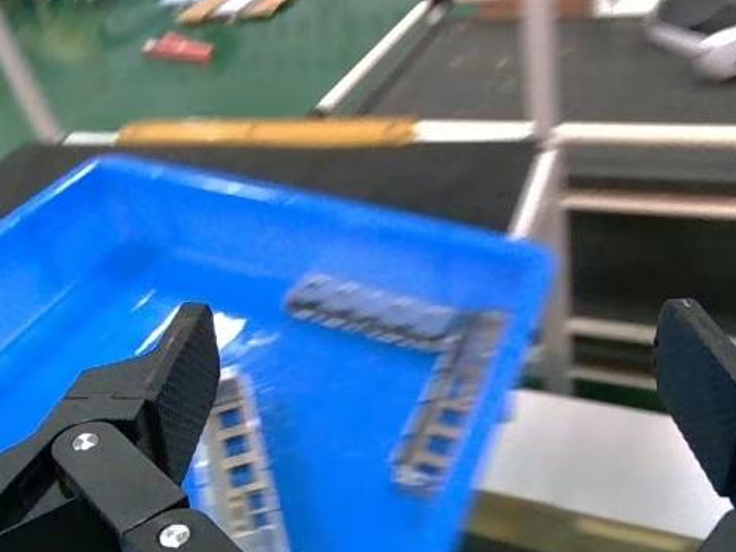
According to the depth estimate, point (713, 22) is 1183 mm from the camera.
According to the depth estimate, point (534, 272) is 406 mm from the camera.
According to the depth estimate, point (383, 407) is 424 mm from the camera.
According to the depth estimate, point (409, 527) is 360 mm from the camera.
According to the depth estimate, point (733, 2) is 1213 mm from the camera.
